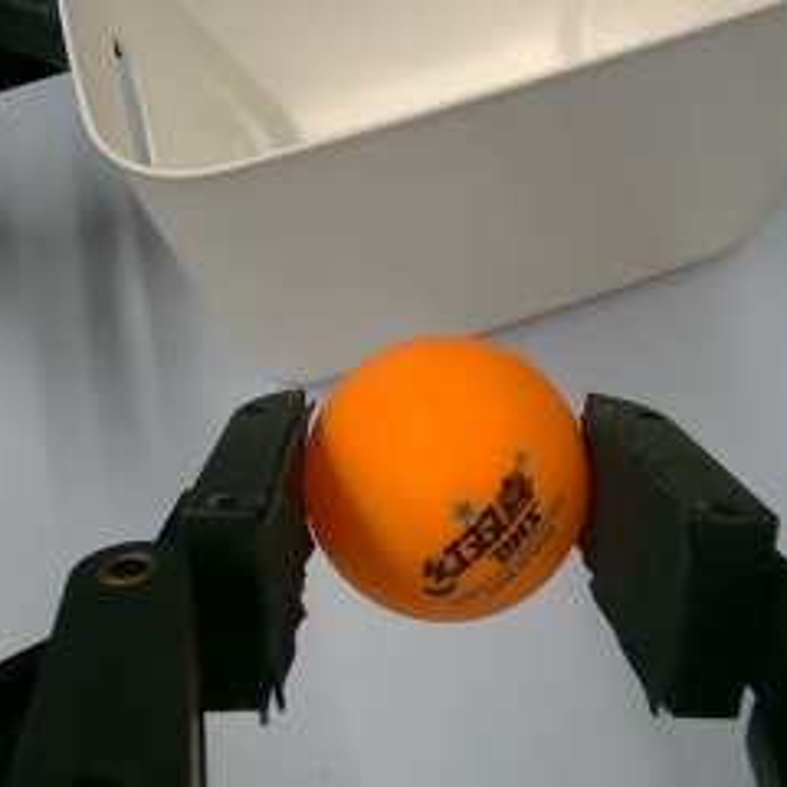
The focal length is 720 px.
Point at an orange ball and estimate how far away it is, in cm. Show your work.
Location: (444, 477)
Opposite edges: (445, 339), (445, 621)
Size in the image = 621 − 339 = 282 px
True size ≈ 3.6 cm
Depth = focal length × true size ÷ size in the image = 720 × 3.6 ÷ 282 = 9.2 cm
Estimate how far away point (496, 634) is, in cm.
27.0
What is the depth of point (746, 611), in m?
0.071
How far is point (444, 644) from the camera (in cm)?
27.1
